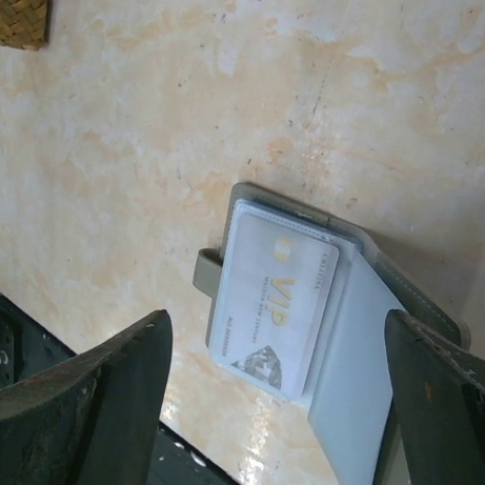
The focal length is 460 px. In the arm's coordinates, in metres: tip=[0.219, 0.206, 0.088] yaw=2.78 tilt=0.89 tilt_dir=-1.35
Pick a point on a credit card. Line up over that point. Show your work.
Credit card: at (279, 265)
Spot straight below the gripper: (354, 286)
Offset right in the picture: about -0.042 m
Offset up in the picture: about 0.004 m
Picture right, in the arm's axes = (cos(yaw), sin(yaw)) = (cos(2.78), sin(2.78)) = (-0.935, 0.354)
Picture up, in the arm's axes = (-sin(yaw), cos(yaw)) = (-0.354, -0.935)
Move = offset right * picture right + offset up * picture up = -0.042 * (-0.935, 0.354) + 0.004 * (-0.354, -0.935) = (0.038, -0.019) m
New position = tip + move = (0.219, 0.206) + (0.038, -0.019) = (0.257, 0.187) m
Distance to move = sqrt(0.038^2 + (-0.019)^2) = 0.042 m
Lined up before the move (within 0.02 m)? 0.042 >= 0.02, so no
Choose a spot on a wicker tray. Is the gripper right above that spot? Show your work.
Wicker tray: at (3, 21)
Spot straight below the gripper: (354, 286)
Offset right in the picture: about -0.242 m
Offset up in the picture: about 0.146 m
Picture right, in the arm's axes = (cos(yaw), sin(yaw)) = (cos(2.78), sin(2.78)) = (-0.935, 0.354)
Picture up, in the arm's axes = (-sin(yaw), cos(yaw)) = (-0.354, -0.935)
Move = offset right * picture right + offset up * picture up = -0.242 * (-0.935, 0.354) + 0.146 * (-0.354, -0.935) = (0.175, -0.222) m
New position = tip + move = (0.219, 0.206) + (0.175, -0.222) = (0.394, -0.016) m
Distance to move = sqrt(0.175^2 + (-0.222)^2) = 0.283 m
Lined up (within 0.02 m)? 0.283 >= 0.02, so no
